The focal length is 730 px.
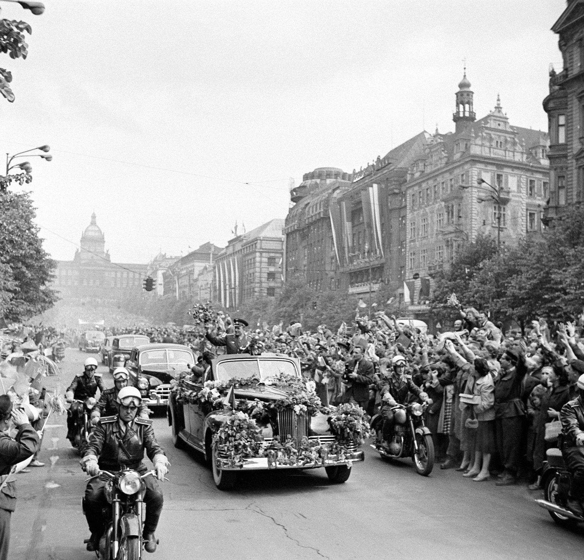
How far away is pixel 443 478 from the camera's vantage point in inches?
424

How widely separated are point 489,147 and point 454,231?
25.2 feet

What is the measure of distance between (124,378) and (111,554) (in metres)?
2.61

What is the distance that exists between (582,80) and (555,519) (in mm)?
41166

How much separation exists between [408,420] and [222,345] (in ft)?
16.2

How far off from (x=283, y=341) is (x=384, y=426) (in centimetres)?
987

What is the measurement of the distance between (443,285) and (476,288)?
551 cm

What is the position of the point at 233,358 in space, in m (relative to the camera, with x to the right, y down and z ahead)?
(-0.94, 1.27, 11.78)

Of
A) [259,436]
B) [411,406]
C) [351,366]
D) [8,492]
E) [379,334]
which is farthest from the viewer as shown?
[379,334]

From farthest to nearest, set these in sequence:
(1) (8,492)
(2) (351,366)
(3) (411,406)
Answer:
(2) (351,366)
(3) (411,406)
(1) (8,492)

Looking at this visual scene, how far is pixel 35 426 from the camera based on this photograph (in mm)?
11469

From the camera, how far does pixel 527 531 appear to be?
7828 millimetres

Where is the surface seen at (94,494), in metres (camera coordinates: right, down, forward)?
(-1.62, 1.76, 6.04)

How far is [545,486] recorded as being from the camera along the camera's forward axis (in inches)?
319

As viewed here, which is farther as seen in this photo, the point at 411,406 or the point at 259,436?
the point at 411,406

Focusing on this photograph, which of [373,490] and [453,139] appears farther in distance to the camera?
[453,139]

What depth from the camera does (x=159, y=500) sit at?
601 cm

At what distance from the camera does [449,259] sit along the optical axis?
49.9m

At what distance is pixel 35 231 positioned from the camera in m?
39.4

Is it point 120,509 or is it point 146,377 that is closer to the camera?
point 120,509

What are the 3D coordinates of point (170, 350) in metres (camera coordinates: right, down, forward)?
(-3.29, 1.90, 19.84)

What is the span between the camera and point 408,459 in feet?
40.8

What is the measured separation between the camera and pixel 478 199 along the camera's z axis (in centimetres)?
4309
